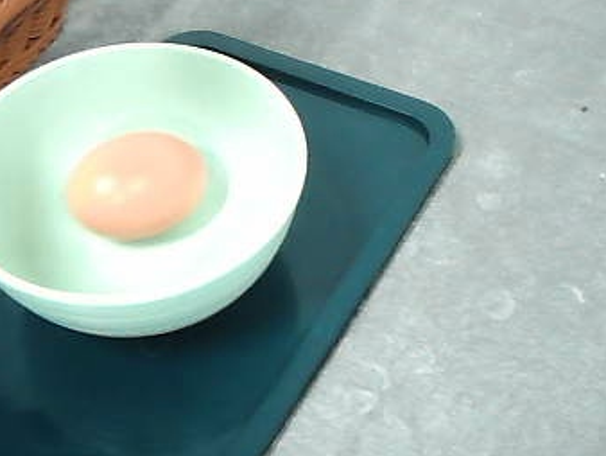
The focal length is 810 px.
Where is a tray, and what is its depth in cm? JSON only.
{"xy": [9, 413], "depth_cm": 30.9}
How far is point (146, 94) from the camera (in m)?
0.338
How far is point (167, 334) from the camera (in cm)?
32.5
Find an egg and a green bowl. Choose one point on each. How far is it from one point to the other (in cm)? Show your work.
Egg: at (137, 184), depth ≈ 31.9 cm
Green bowl: at (122, 81), depth ≈ 33.6 cm
Gap across the image ≈ 4.6 cm
Depth gap = 33.6 - 31.9 = 1.7 cm
Distance = √(gap across the image² + depth gap²) = √(4.6² + 1.7²) = 4.9 cm
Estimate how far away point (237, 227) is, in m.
0.330
